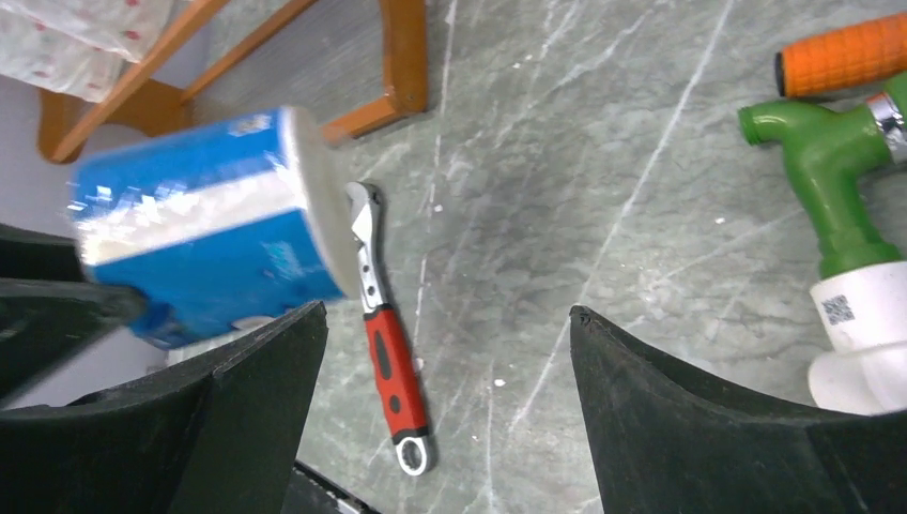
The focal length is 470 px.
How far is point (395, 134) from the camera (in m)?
0.416
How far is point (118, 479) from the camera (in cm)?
6.2
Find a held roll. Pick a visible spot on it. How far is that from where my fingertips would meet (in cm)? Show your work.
Where the fingertips would meet: at (443, 313), depth ≈ 14.9 cm
Held roll: at (203, 237), depth ≈ 19.8 cm
Forward = object depth - fingertip depth = 19.8 - 14.9 = 4.9 cm
Right of the fingertips ≈ -10.5 cm
Down from the fingertips ≈ -2.6 cm
Distance = √(forward² + right² + down²) = √(4.9² + (-10.5)² + (-2.6)²) = 11.9 cm
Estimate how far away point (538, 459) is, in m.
0.299
